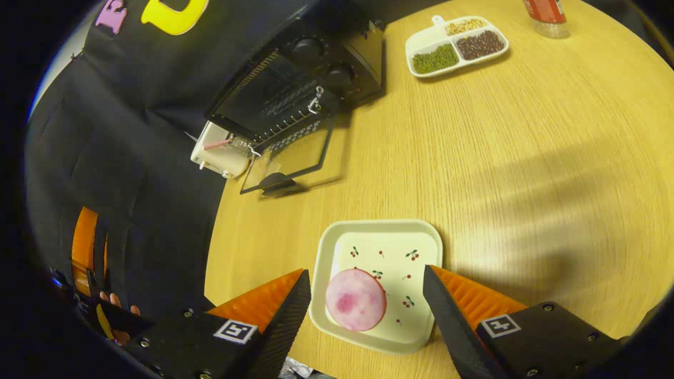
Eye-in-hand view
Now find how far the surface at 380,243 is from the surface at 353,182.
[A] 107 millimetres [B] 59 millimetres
[A] 107 millimetres

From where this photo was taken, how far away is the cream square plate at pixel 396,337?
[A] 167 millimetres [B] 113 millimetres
[A] 167 millimetres

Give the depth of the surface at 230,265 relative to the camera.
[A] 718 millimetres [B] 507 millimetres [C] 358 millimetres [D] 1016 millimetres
[B] 507 millimetres

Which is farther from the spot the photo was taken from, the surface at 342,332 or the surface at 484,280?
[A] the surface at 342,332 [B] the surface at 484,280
[A] the surface at 342,332

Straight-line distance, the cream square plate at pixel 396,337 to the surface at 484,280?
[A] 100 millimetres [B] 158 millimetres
[A] 100 millimetres

